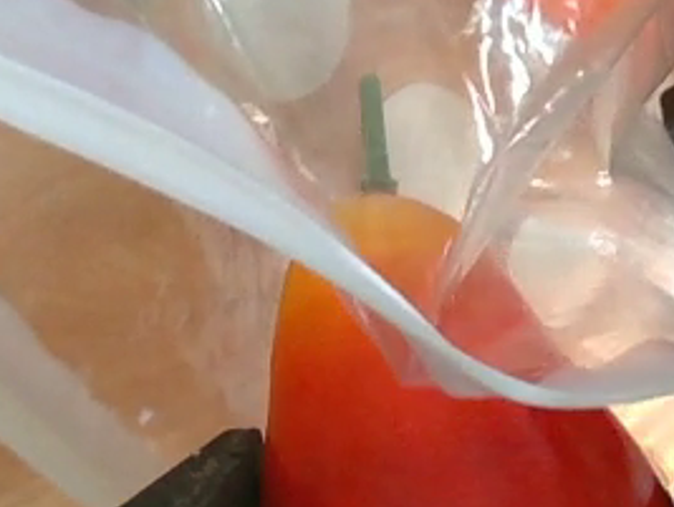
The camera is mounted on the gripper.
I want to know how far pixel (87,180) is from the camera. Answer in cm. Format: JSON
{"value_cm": 16.9}
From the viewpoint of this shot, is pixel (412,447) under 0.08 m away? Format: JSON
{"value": false}
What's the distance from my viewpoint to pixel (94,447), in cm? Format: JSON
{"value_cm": 17.5}
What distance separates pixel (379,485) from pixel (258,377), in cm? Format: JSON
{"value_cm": 7.5}
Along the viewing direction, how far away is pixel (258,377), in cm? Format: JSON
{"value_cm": 19.0}
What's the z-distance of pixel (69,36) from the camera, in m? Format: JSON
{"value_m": 0.161}
